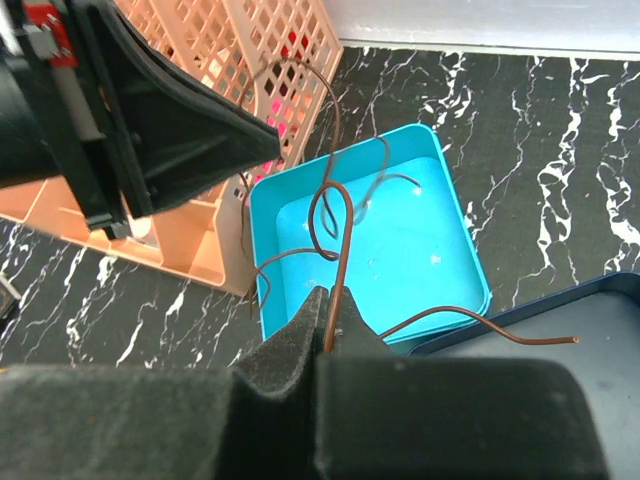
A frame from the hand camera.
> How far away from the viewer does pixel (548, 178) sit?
Approximately 37.6 centimeters.
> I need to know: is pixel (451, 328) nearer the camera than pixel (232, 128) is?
nope
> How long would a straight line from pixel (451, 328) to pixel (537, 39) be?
Roughly 31.8 centimeters in a straight line.
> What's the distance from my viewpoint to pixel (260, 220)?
It's roughly 42.6 centimeters from the lens.
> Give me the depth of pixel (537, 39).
Close to 42.6 centimeters.
